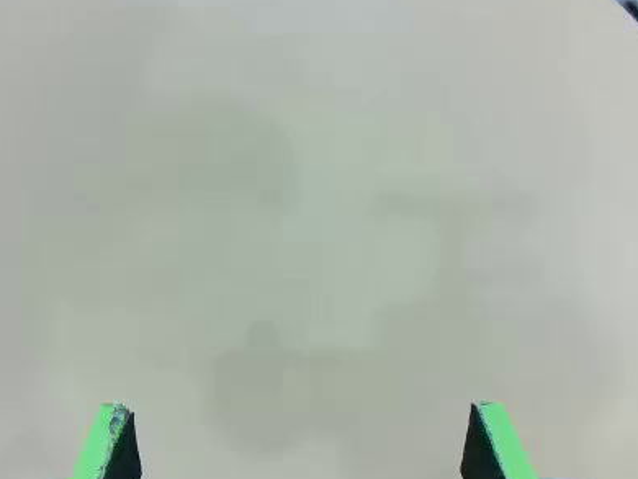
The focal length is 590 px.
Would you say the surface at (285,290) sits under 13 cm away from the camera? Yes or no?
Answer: No.
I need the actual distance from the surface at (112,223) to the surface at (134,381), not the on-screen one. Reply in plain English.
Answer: As the crow flies, the surface at (112,223) to the surface at (134,381) is 7.1 cm.
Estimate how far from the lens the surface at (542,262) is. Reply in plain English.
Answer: The surface at (542,262) sits 29.7 cm from the camera.
